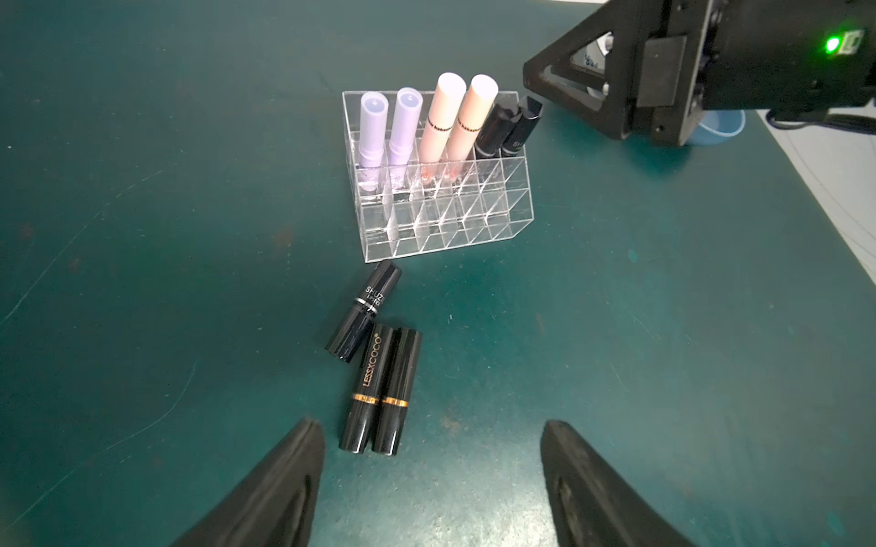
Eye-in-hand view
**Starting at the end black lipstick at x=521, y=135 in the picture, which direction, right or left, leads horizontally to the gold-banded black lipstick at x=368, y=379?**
Left.

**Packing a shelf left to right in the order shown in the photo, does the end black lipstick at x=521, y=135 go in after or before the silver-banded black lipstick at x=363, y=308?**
After.

